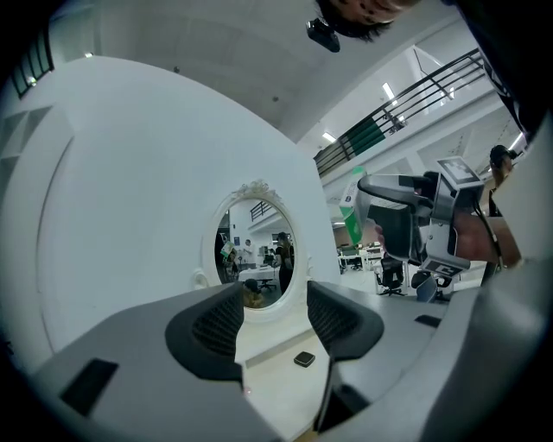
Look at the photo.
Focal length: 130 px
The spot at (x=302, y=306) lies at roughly 66.9 cm from the camera.
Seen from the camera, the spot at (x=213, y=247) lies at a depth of 51.7 cm.
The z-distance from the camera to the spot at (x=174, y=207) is 50.0 cm.
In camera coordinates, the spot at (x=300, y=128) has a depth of 475.2 cm.
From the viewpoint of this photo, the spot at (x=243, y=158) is 76.9 cm away.
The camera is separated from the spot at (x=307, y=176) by 111.2 cm.
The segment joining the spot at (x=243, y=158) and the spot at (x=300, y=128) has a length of 540.9 cm.
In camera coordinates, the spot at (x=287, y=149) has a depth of 107.6 cm.
